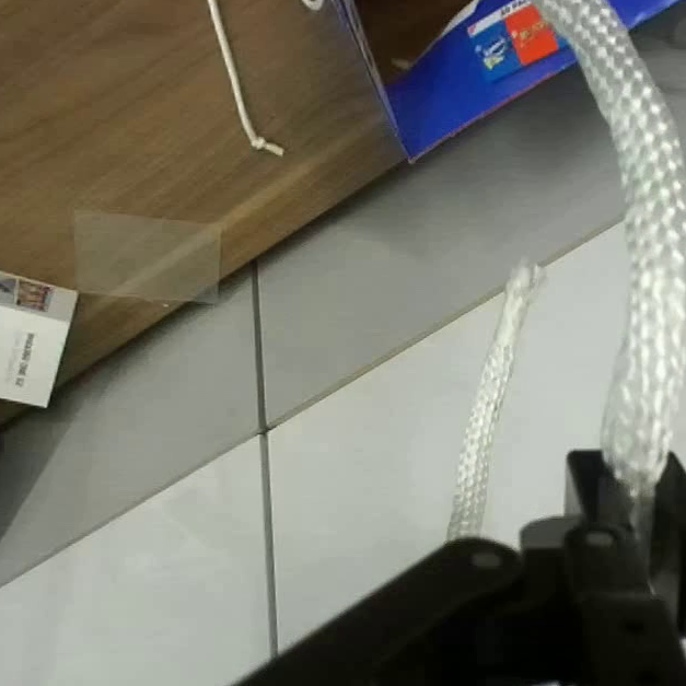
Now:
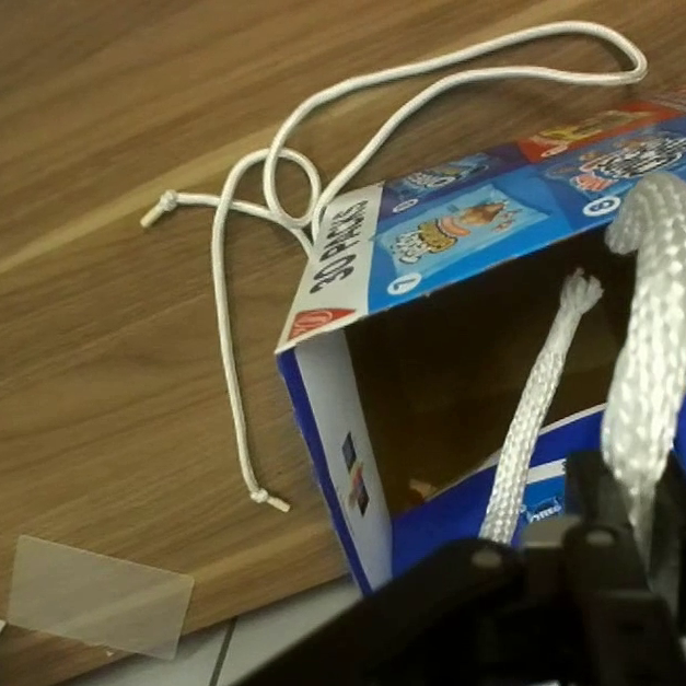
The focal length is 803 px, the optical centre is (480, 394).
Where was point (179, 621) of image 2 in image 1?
[216, 268]
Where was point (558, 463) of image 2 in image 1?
[495, 12]
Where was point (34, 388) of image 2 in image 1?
[59, 71]
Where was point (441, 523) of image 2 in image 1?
[420, 79]
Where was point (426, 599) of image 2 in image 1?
on the gripper
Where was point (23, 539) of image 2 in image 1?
[78, 213]
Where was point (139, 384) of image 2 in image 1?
[145, 53]
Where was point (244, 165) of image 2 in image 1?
out of view
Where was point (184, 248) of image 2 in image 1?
out of view
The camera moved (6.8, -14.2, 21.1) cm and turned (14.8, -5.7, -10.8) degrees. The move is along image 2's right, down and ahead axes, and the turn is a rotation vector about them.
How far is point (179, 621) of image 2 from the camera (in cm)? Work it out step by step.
Same point in image 1: (216, 268)
Lens distortion: small
Corrected for the turn = (216, 268) rotated by (-14.8, 5.7, 10.8) degrees = (313, 438)
Shift in y = 438 - 621 = -183 px
Pixels from centre = 438 - 394 = 44 px
Depth = (focal length * move down - pixels from centre * move ahead) / shift = (803 * (-14.2) - 44 * 21.1) / (-183) = (-11402.6 - 928.4) / (-183) = -12331 / (-183) = 67.4 cm
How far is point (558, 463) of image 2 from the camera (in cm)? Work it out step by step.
Same point in image 1: (495, 12)
Lens distortion: small
Corrected for the turn = (495, 12) rotated by (-14.8, 5.7, 10.8) degrees = (619, 255)
Shift in y = 255 - 463 = -208 px
Pixels from centre = 255 - 394 = -139 px
Depth = (focal length * move down - pixels from centre * move ahead) / shift = (803 * (-14.2) - (-139) * 21.1) / (-208) = (-11402.6 - (-2932.9)) / (-208) = -8469.7 / (-208) = 40.7 cm
